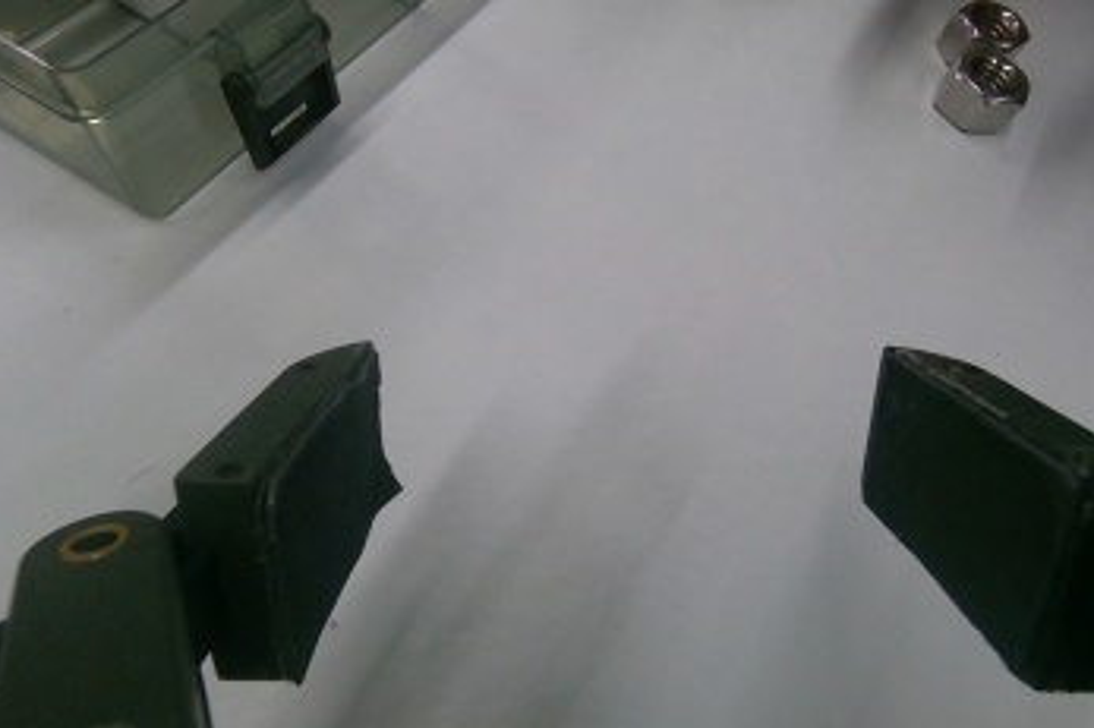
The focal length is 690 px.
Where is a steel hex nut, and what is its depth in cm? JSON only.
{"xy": [985, 86], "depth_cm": 19.4}
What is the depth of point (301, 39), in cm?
14.4
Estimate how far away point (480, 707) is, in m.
0.118
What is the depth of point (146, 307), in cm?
14.3
